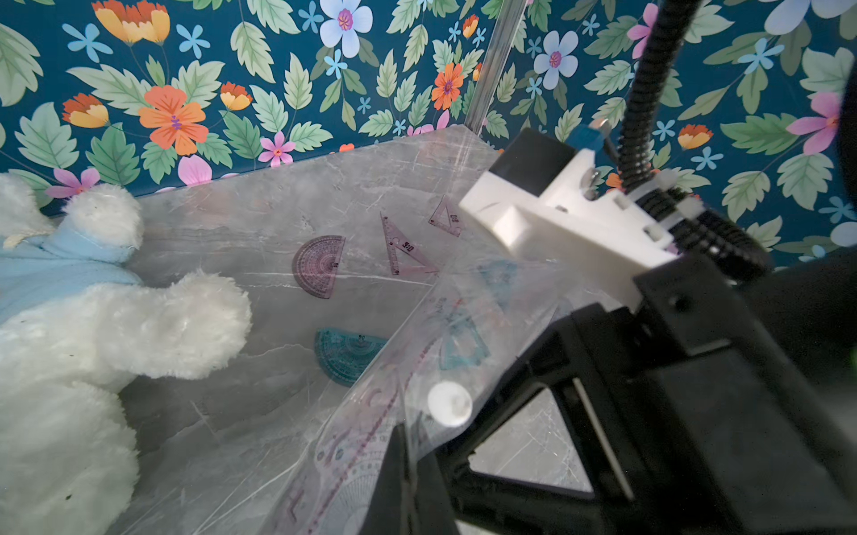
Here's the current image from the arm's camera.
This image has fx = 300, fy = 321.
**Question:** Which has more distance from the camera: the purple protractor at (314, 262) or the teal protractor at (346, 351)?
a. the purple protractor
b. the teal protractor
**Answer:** a

